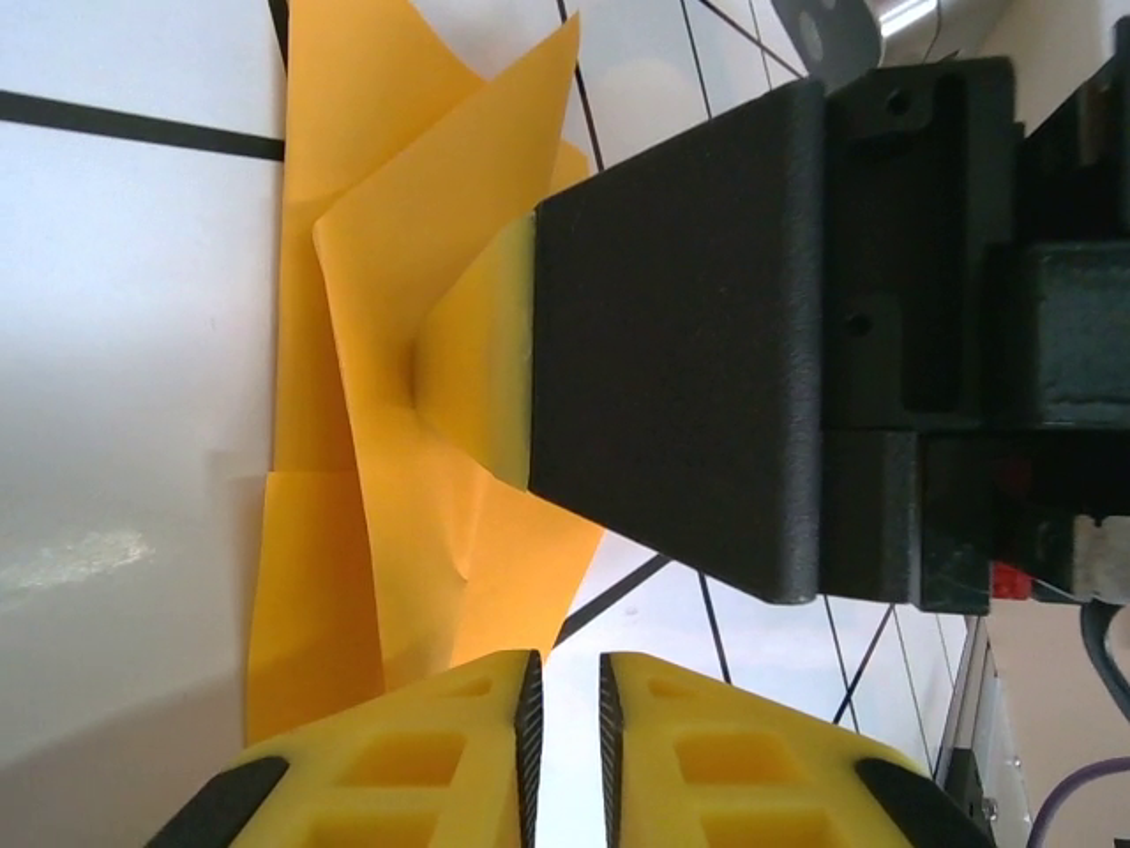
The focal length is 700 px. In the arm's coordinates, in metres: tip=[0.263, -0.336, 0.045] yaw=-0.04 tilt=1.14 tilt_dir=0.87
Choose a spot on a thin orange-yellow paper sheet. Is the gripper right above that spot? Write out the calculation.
Thin orange-yellow paper sheet: pixel (406, 566)
Going straight down, the gripper lands at: (398, 679)
Gap right in the picture ≈ 0.000 m
Gap up in the picture ≈ 0.019 m
Picture right, in the arm's axes = (cos(yaw), sin(yaw)) = (cos(-0.04), sin(-0.04)) = (0.999, -0.040)
Picture up, in the arm's axes = (-sin(yaw), cos(yaw)) = (0.040, 0.999)
Move = gap right · picture right + gap up · picture up = 0.000 · (0.999, -0.040) + 0.019 · (0.040, 0.999) = (0.001, 0.019) m
Goal = tip + move = (0.263, -0.336) + (0.001, 0.019) = (0.264, -0.317) m
Length of the move = √(0.001² + 0.019²) = 0.019 m
Lined up (within 0.02 m)? 0.019 < 0.02, so yes
